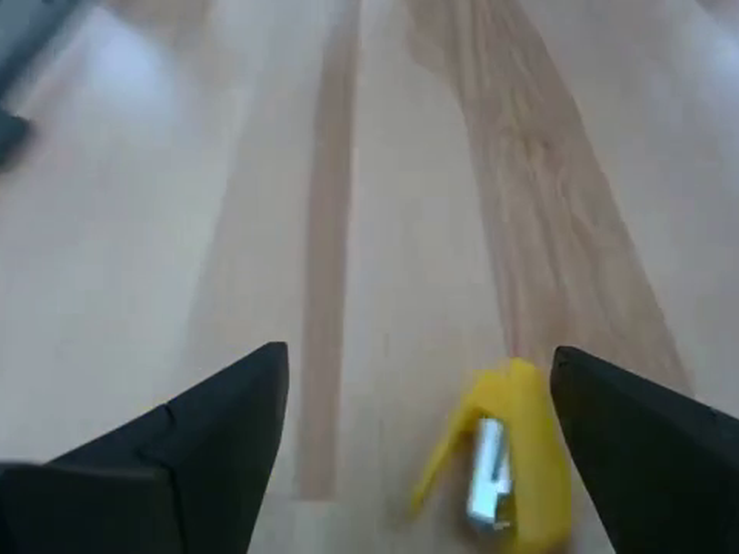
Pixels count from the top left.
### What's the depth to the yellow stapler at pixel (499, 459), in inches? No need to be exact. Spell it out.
Four inches.

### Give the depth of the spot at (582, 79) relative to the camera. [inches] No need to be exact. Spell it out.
Eight inches.

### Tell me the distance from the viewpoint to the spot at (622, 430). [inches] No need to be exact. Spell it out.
Three inches.

